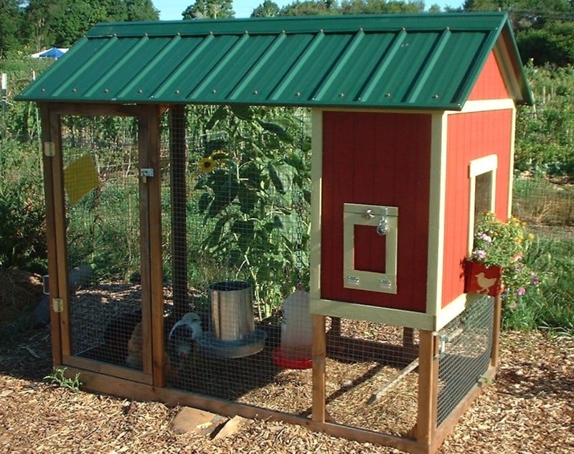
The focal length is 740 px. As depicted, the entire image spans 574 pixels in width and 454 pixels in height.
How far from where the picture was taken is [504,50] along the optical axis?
419 centimetres

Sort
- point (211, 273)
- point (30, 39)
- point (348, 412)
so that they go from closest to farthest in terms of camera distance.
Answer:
point (348, 412), point (211, 273), point (30, 39)

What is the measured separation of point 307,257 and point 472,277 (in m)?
1.53

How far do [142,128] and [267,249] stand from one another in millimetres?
1272

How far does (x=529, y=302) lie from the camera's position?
6.12 m

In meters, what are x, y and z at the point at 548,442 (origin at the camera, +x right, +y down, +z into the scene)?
(1.48, 1.22, 4.18)

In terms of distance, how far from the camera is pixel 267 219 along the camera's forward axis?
507 centimetres

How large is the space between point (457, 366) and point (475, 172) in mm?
1329

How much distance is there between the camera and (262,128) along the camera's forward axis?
201 inches

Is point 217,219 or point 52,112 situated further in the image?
point 217,219

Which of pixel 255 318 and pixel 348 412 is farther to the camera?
pixel 255 318

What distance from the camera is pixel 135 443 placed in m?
4.20

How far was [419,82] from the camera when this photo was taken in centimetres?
353

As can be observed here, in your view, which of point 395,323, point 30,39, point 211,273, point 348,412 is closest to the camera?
point 395,323

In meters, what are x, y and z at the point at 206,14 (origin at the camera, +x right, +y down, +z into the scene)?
(-1.05, -2.79, 9.71)

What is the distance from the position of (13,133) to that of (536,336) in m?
8.88

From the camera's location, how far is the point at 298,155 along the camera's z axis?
5055 mm

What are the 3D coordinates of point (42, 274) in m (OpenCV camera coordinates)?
(-2.36, 0.46, 7.13)

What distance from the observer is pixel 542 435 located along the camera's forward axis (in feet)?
14.0

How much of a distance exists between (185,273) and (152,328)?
27.8 inches

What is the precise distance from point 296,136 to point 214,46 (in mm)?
1066

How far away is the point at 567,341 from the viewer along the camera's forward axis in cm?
576

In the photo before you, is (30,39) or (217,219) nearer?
(217,219)
